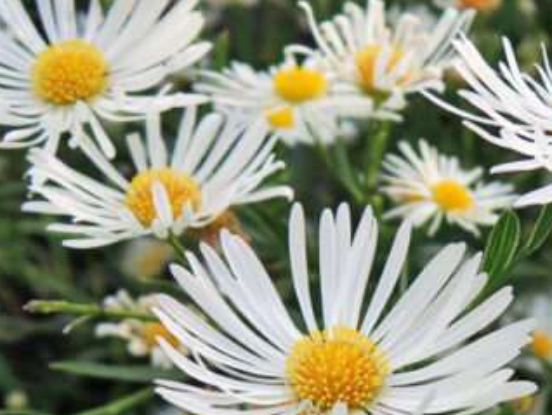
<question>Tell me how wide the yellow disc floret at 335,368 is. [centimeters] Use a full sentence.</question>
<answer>The width of the yellow disc floret at 335,368 is 1.0 cm.</answer>
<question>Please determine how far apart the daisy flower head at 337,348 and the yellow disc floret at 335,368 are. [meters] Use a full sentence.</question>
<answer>The vector from the daisy flower head at 337,348 to the yellow disc floret at 335,368 has a length of 0.003 m.</answer>
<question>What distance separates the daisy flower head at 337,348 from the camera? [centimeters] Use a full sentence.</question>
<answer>The daisy flower head at 337,348 has a depth from the camera of 12.9 cm.</answer>
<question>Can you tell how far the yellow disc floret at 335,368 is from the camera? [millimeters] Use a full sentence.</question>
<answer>The yellow disc floret at 335,368 lies at roughly 127 mm from the camera.</answer>
